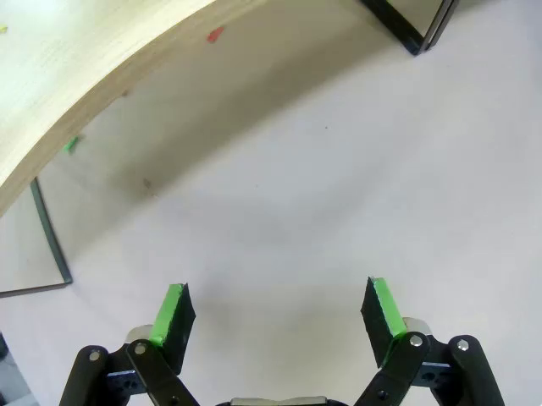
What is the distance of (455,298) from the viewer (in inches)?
8.57

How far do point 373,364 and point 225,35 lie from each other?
0.323 m

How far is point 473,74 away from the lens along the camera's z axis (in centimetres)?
22.9

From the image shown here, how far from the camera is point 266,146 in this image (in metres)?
0.247

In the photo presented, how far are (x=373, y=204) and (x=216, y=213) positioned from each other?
0.126m

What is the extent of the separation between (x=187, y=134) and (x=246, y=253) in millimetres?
114

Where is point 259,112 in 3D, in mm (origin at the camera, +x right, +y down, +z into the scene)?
(-10, -80, 251)

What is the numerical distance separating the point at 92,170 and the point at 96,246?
0.075 meters

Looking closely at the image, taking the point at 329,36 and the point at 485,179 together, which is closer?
the point at 485,179

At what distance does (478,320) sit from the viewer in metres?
0.212

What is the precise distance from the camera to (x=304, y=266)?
23.6 centimetres

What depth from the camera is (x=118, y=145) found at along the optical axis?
0.871 ft

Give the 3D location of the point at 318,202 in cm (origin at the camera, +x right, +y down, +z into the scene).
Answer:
(3.7, -0.4, 23.8)

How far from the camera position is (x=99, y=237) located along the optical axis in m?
0.260

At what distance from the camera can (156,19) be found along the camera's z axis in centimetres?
9.1

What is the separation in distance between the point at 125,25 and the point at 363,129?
0.196 meters

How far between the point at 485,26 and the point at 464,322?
30.0 cm

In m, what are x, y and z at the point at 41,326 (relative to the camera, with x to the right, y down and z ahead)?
(-0.262, 0.136, 0.264)

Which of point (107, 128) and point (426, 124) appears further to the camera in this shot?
point (107, 128)

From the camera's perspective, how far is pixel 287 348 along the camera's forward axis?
9.13 inches
